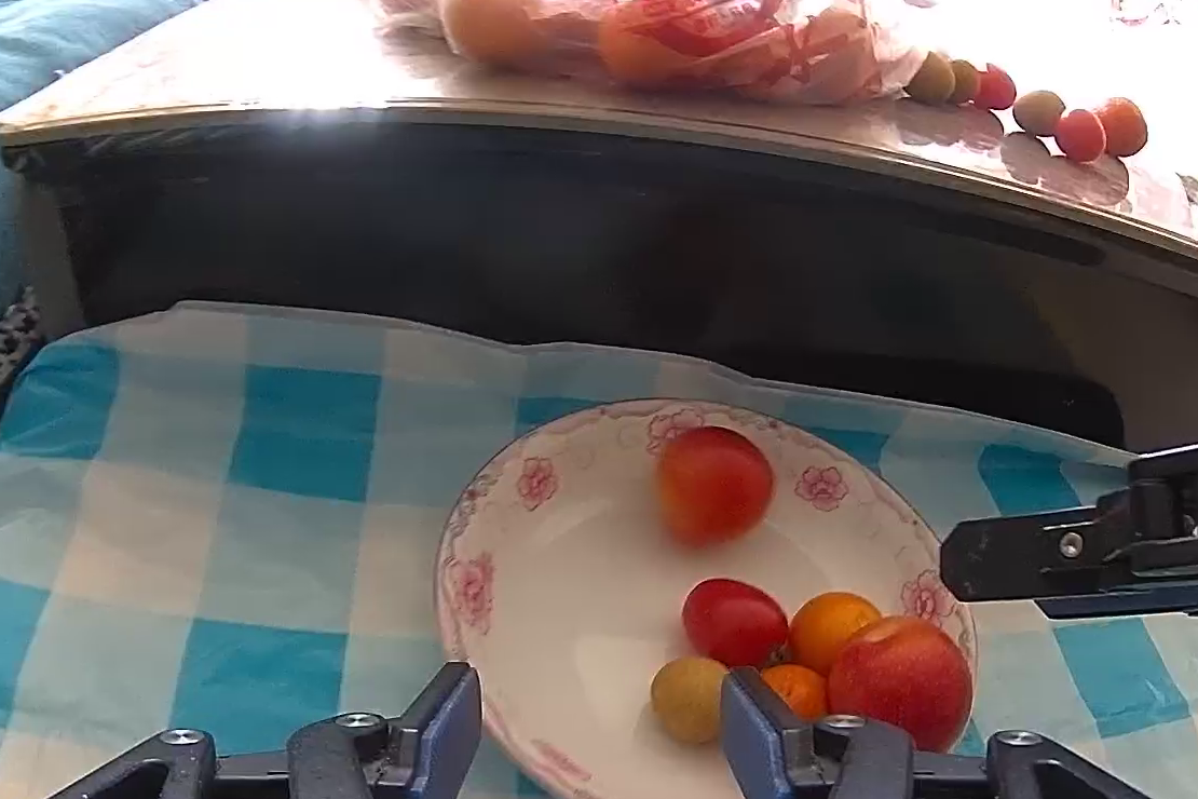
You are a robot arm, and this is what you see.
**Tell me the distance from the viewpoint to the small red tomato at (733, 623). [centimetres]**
Depth: 25.0cm.

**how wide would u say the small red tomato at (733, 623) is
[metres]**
Close to 0.035m.

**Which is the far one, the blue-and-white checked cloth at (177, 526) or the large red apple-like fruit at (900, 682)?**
The blue-and-white checked cloth, it's more distant.

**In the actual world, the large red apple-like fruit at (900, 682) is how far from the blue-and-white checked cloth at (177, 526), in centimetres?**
Approximately 25.1cm.

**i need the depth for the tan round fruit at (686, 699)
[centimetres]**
Roughly 23.4cm.

